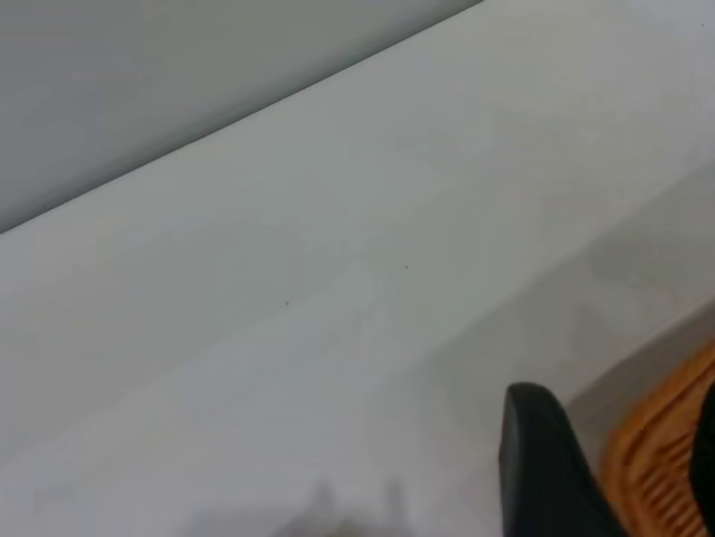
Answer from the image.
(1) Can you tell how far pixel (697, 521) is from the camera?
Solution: approximately 0.337 metres
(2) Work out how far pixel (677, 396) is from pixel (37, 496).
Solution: approximately 0.331 metres
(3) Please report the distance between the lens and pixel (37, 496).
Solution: approximately 0.364 metres
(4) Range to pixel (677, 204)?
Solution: approximately 0.443 metres
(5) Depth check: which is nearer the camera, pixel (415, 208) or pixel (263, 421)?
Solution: pixel (263, 421)
